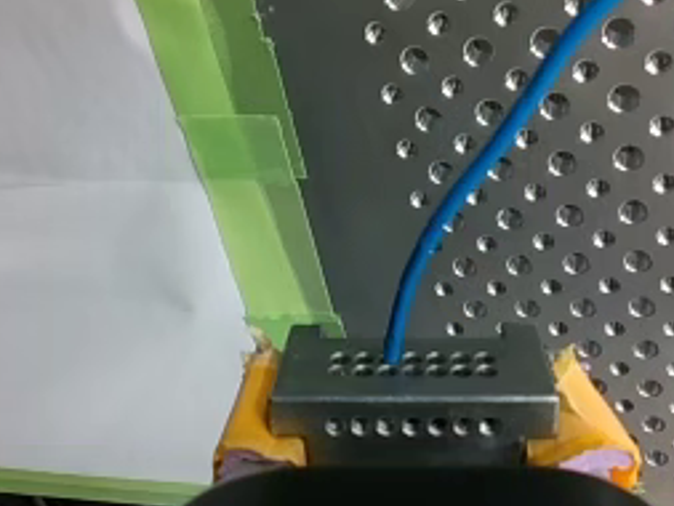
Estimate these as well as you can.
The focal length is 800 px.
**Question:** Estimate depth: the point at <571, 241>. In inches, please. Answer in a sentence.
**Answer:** The camera sees the point at <571, 241> at a depth of 10.8 inches.

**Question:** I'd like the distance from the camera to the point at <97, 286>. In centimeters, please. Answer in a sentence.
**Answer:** Relative to the camera, the point at <97, 286> sits at a depth of 37.4 centimeters.

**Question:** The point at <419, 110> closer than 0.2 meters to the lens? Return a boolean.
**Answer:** False

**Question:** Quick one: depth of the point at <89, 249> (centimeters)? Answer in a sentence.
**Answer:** The z-distance from the camera to the point at <89, 249> is 36.1 centimeters.

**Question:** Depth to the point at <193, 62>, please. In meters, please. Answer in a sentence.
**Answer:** The camera sees the point at <193, 62> at a depth of 0.277 meters.

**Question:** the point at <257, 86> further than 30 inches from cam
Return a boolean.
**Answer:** False

